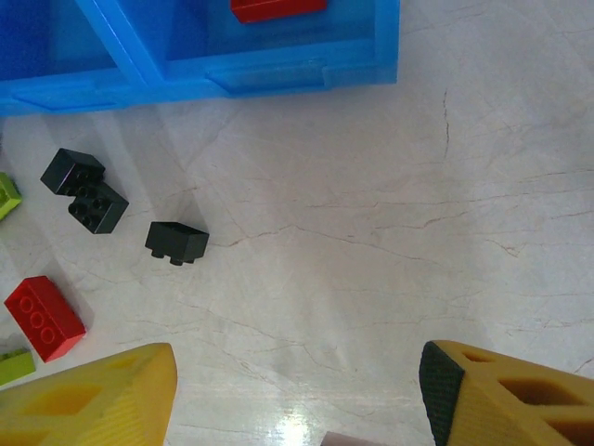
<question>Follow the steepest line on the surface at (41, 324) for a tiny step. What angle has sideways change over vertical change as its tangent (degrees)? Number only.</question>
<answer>86</answer>
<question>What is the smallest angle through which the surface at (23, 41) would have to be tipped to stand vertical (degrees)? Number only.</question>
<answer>26</answer>
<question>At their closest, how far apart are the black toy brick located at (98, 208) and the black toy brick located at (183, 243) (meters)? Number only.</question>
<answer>0.046</answer>
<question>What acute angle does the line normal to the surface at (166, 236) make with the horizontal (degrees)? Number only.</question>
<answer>88</answer>
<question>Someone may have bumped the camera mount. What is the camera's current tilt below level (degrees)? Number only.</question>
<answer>76</answer>
